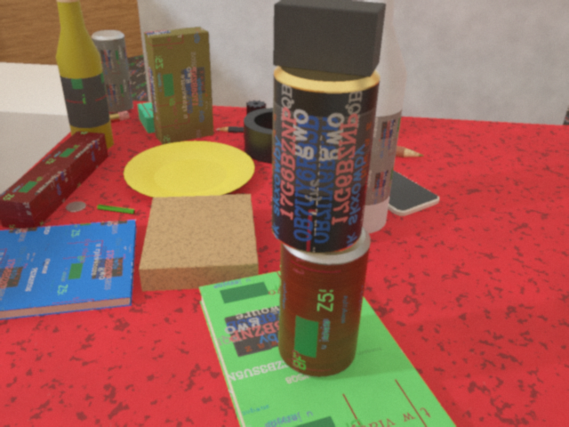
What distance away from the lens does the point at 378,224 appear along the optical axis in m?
0.65

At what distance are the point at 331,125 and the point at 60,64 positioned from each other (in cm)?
57.7

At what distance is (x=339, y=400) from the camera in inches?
16.42

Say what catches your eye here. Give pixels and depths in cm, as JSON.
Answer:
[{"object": "box", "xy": [180, 84], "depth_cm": 81.4}, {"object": "can", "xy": [321, 308], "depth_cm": 39.2}]

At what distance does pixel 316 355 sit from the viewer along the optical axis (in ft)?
1.37

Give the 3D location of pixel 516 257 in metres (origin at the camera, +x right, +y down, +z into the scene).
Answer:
(0.265, 0.050, 0.616)

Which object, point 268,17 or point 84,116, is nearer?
point 84,116

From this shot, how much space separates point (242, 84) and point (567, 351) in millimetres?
946

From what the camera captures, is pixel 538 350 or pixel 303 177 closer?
pixel 303 177

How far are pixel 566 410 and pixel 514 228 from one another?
27.7 centimetres

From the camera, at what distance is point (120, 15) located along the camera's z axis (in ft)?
14.02

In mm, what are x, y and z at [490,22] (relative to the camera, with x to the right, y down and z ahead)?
(434, -402, 1136)

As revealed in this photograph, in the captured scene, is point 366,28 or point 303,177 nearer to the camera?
point 366,28

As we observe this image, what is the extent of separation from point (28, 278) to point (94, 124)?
1.064 ft

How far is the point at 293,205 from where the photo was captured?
35.2 centimetres

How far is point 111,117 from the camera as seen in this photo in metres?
0.91

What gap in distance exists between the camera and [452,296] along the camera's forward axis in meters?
0.56

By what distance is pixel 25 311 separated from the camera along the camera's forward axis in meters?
0.51
